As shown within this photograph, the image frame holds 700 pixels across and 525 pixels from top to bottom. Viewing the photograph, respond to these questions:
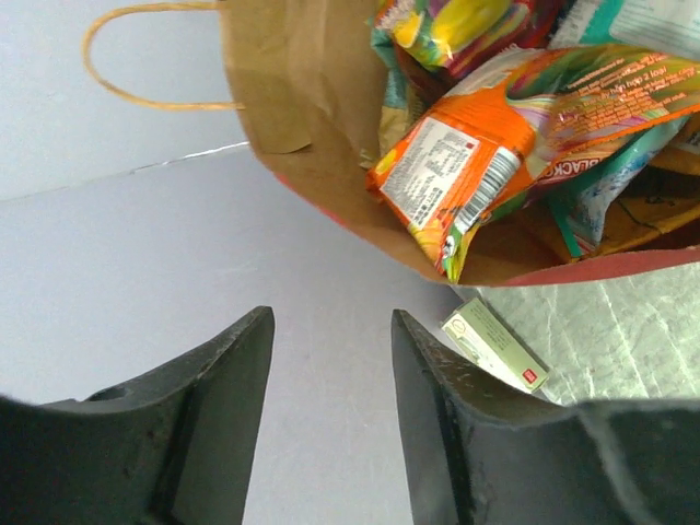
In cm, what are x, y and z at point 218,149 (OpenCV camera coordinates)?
(-16.2, -14.4, 52.9)

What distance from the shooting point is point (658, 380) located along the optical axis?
1.250 feet

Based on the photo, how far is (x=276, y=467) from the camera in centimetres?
35.4

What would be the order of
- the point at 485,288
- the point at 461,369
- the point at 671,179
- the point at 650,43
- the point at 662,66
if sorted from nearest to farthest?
the point at 461,369
the point at 662,66
the point at 650,43
the point at 671,179
the point at 485,288

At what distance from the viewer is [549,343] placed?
1.461ft

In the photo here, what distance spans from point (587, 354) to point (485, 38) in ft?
1.037

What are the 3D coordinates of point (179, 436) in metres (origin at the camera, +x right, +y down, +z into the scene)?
(-0.029, 0.029, 0.072)

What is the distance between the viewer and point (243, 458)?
0.356 feet

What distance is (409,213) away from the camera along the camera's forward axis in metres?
0.222

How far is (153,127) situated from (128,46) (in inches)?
3.71

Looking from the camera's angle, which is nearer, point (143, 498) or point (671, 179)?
point (143, 498)

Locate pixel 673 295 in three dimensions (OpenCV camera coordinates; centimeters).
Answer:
(26.8, 2.5, 35.0)

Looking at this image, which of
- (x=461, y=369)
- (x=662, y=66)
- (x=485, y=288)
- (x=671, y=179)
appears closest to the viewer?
(x=461, y=369)

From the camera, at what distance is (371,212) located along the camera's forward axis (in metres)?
0.266

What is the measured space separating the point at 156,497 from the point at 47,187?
0.444m

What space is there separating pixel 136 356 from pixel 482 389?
352 millimetres

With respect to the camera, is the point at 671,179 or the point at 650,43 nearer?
the point at 650,43

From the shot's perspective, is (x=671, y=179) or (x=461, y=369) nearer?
(x=461, y=369)

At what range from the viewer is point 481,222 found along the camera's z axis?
0.185 metres

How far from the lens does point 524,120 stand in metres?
0.177

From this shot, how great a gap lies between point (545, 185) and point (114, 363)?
34.3cm

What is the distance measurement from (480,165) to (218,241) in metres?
0.334

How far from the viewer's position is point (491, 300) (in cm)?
47.8
